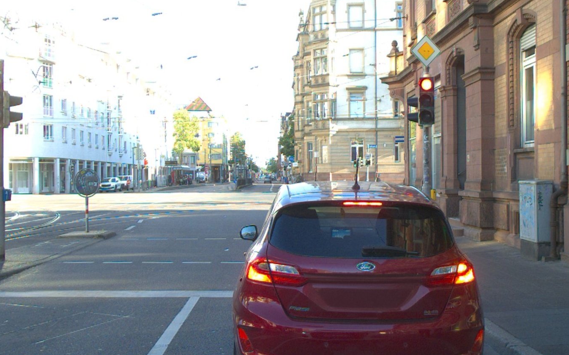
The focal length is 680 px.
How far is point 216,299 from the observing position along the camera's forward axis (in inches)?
338

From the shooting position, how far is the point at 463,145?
17.1m

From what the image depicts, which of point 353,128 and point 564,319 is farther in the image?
point 353,128

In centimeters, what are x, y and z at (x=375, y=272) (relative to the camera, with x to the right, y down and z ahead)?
(55, 55, 412)

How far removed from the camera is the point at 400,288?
13.6 feet

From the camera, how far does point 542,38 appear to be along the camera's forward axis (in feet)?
38.7

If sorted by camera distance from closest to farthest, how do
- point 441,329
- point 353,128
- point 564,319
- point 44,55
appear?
1. point 441,329
2. point 564,319
3. point 353,128
4. point 44,55

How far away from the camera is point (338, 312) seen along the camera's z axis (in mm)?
4126

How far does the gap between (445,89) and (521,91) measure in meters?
3.90

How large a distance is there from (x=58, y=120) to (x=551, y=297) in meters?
68.0

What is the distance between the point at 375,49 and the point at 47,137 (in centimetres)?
3295

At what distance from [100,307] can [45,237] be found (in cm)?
903

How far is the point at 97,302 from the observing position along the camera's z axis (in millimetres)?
8323

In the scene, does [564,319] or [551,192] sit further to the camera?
[551,192]

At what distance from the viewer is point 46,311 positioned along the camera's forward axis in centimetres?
782

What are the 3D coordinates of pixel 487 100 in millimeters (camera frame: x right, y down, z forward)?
(4341, -1577, 14402)

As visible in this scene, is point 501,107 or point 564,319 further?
point 501,107

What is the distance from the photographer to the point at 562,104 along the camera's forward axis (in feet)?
36.0

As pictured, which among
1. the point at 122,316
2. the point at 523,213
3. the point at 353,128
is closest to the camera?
the point at 122,316

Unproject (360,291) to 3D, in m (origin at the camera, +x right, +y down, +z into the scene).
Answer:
(0.46, 0.66, 4.16)

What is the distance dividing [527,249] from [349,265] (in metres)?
8.35

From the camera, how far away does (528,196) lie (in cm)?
1148

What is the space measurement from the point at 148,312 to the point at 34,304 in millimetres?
1552
